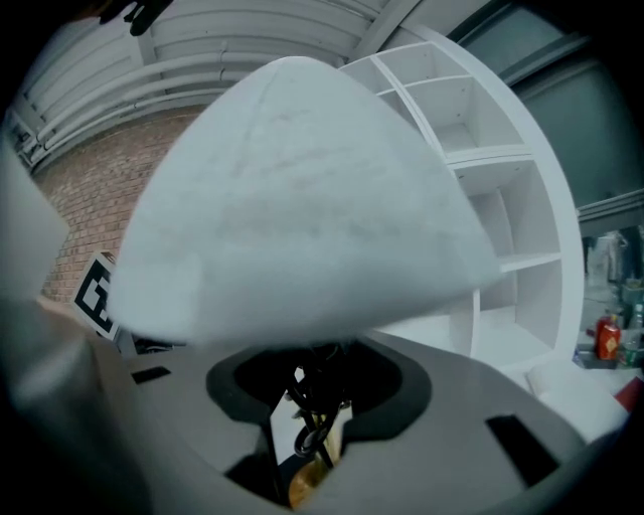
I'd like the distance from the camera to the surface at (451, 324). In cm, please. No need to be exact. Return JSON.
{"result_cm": 39}
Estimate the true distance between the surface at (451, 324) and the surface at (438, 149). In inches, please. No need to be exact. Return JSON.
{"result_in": 21}
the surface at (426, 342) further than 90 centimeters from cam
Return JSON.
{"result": false}
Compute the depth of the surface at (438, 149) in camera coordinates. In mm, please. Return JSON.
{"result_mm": 270}
